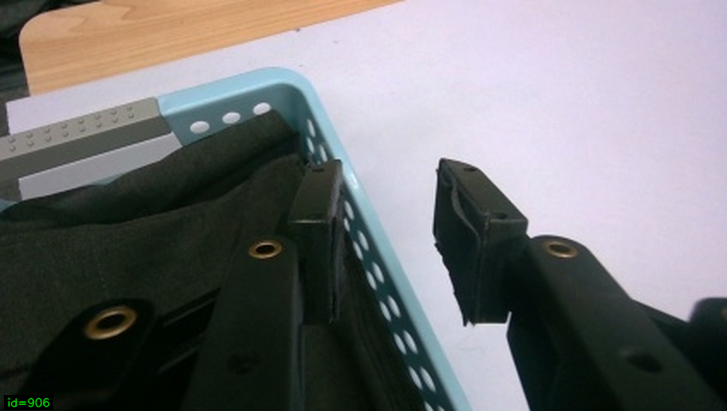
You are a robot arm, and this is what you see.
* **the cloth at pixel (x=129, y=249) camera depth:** 0.20 meters.
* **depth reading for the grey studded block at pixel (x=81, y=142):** 0.16 meters.
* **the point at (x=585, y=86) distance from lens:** 0.30 meters.
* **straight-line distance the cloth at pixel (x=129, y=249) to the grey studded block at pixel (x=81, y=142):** 0.07 meters.
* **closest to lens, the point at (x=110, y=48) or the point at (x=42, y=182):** The point at (x=42, y=182).
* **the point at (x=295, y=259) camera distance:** 0.07 meters.
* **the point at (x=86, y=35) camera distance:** 0.29 meters.
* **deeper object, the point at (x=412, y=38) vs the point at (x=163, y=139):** The point at (x=412, y=38).
